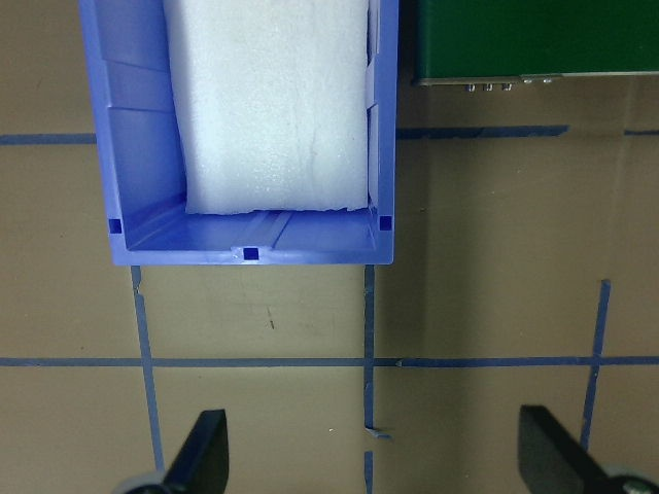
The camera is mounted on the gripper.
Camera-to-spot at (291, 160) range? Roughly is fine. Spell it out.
Forty-three centimetres
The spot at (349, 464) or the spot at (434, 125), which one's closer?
The spot at (434, 125)
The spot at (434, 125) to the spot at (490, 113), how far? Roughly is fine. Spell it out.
Five centimetres
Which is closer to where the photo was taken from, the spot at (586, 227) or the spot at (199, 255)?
The spot at (199, 255)
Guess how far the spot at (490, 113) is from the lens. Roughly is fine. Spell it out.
Forty-five centimetres
